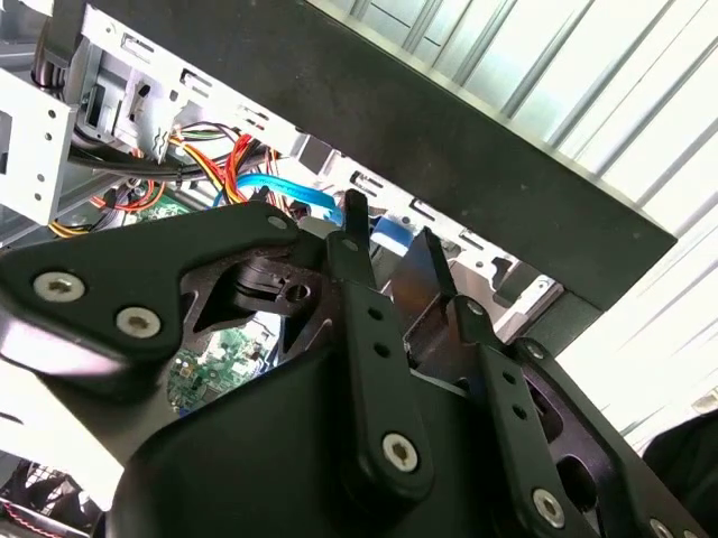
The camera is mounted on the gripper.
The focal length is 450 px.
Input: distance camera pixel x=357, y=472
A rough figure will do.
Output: 6 centimeters
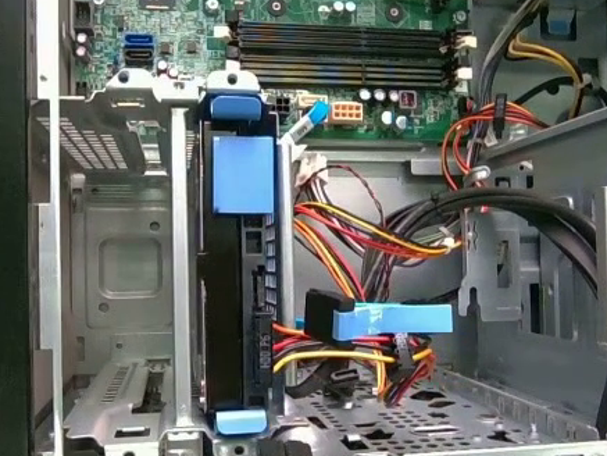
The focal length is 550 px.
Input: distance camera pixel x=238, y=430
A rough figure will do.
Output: 18 centimeters
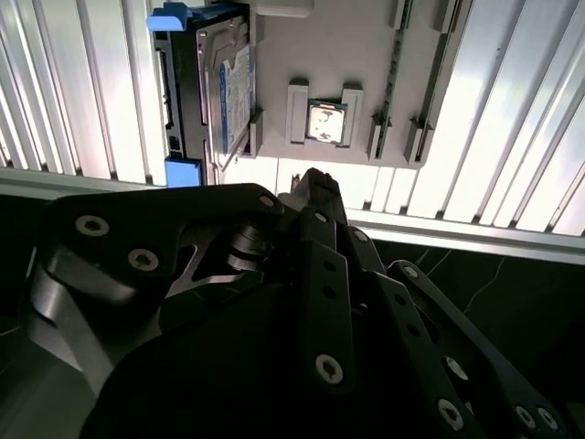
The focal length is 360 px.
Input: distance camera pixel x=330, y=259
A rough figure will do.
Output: 10 centimeters
